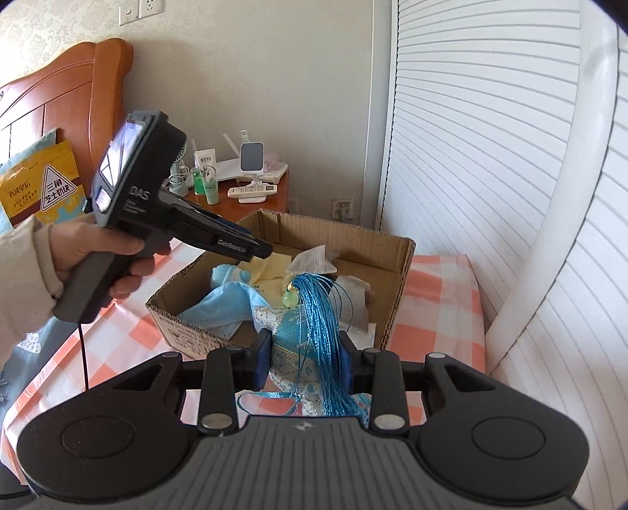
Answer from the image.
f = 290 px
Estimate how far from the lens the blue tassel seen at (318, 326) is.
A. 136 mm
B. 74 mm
A.
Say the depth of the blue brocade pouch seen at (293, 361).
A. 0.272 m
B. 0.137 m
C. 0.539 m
B.
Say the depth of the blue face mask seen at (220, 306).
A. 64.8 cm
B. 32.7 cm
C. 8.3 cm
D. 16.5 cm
B.
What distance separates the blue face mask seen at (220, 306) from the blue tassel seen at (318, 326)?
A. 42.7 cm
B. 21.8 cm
B.
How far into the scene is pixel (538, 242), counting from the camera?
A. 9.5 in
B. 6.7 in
A.
